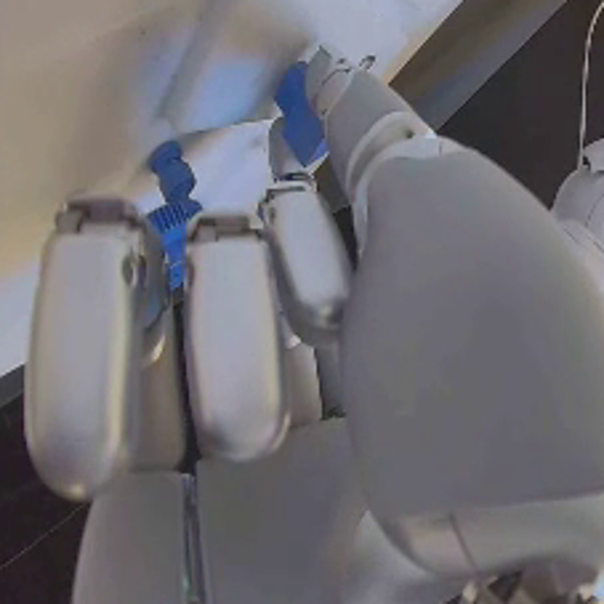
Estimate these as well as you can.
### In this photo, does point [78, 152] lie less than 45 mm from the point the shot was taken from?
Nope.

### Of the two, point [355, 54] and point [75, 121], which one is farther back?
Point [355, 54] is farther.

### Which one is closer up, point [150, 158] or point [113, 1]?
Point [113, 1] is in front.

